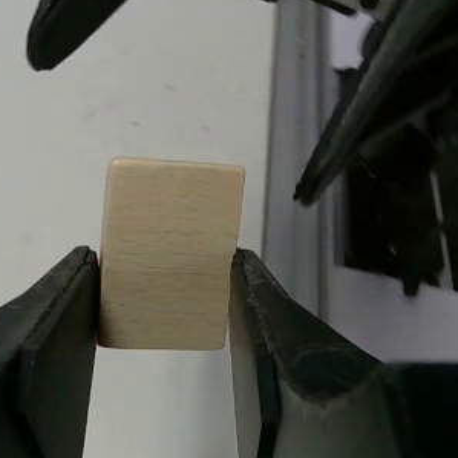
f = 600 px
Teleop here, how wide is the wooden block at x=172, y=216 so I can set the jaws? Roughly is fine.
1in.
